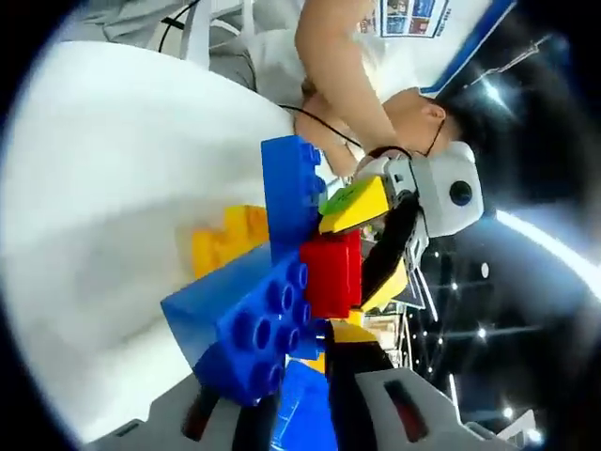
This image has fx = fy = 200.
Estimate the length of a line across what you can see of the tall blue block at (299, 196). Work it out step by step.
Actual size ≈ 2.5 cm
Endpoints: (266, 200), (319, 195)
Apparent size = √((319 − 266)² + (200 − 195)²) = 53 px
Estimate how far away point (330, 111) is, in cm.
30.4
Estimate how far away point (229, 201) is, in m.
0.167
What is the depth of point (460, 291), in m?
2.788
